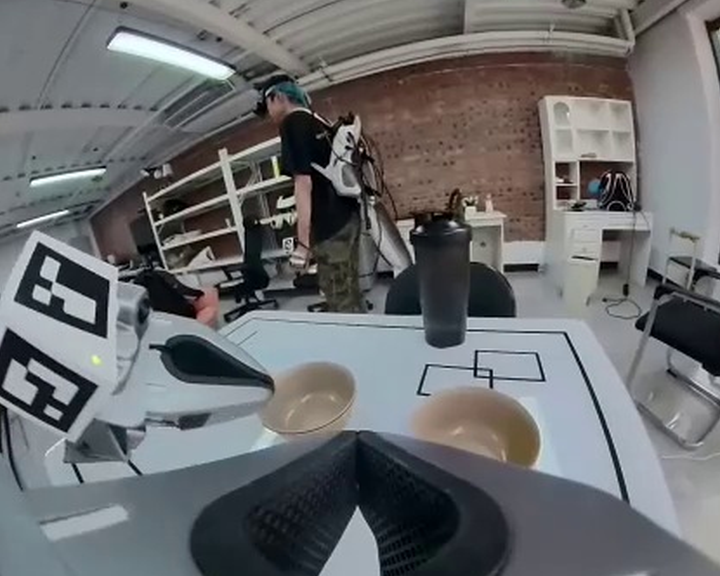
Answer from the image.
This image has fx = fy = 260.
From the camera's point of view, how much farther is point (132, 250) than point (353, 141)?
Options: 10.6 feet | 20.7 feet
10.6 feet
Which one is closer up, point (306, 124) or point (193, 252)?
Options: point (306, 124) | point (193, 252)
point (306, 124)
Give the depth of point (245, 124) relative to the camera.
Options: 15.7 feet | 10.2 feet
10.2 feet
